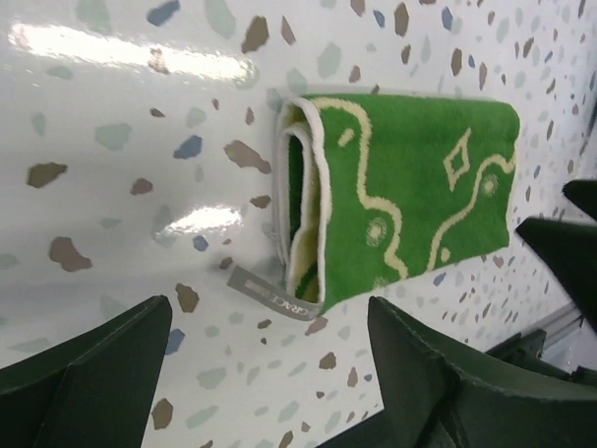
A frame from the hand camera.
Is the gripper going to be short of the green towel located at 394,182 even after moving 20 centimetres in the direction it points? no
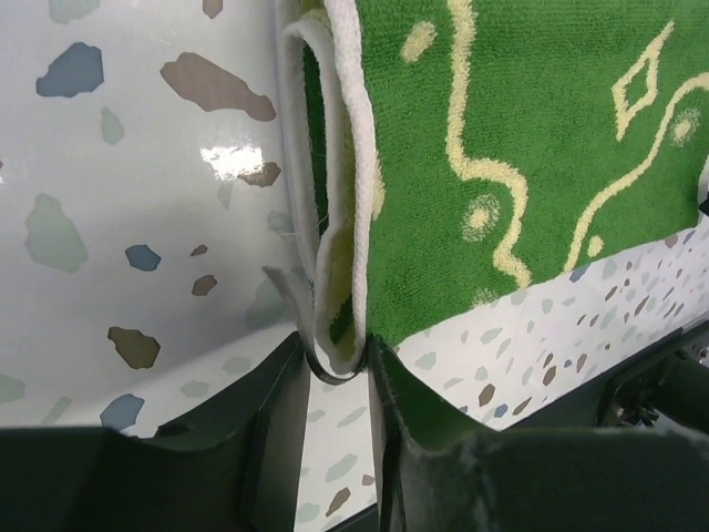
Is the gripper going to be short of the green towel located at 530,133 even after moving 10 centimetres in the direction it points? no
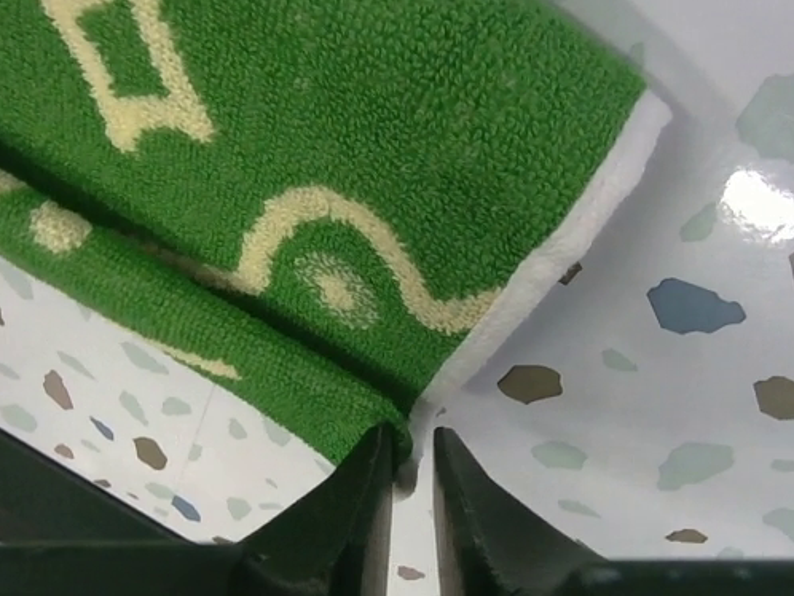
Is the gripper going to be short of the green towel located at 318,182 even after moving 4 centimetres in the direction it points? no
